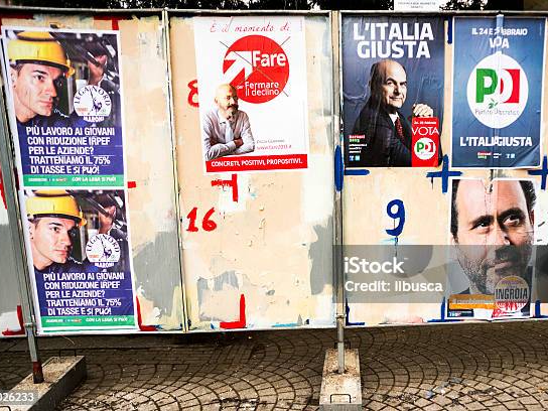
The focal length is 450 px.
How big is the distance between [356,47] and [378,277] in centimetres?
173

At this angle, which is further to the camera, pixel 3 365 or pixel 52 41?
pixel 3 365

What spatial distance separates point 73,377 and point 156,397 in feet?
2.41

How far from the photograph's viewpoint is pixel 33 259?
134 inches

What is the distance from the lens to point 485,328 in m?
4.64

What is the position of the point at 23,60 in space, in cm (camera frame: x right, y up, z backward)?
(-176, 102, -317)

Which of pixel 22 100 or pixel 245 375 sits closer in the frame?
pixel 22 100

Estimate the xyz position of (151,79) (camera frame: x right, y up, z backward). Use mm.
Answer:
(-885, 914, -3258)

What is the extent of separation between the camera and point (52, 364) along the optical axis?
12.4 feet

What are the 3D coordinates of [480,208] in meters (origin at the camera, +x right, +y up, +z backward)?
(1.57, -0.02, -3.41)

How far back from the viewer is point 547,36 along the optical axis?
3246mm

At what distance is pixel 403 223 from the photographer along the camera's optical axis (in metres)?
3.45

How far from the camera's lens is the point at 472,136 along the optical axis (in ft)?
10.9

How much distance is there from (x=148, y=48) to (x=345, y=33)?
1410mm

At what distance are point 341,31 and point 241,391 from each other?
286 cm

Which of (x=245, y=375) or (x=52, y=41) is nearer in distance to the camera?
(x=52, y=41)

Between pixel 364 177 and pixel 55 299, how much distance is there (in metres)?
2.54

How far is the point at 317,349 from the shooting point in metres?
4.35

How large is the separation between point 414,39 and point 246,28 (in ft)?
3.97

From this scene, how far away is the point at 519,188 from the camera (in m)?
3.39

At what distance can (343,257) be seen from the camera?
3.45 m
